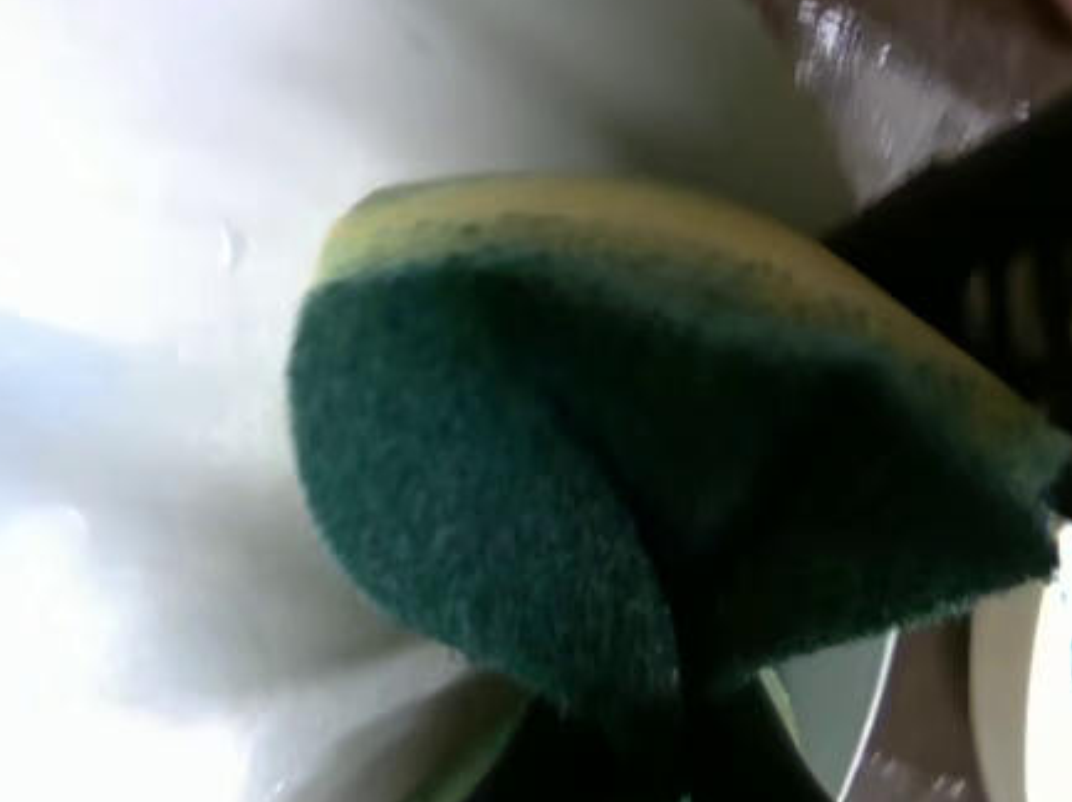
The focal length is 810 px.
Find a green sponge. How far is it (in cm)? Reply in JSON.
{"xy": [607, 377], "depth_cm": 7.5}
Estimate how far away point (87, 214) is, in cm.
7.2
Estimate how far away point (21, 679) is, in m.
0.080
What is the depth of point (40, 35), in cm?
6.7
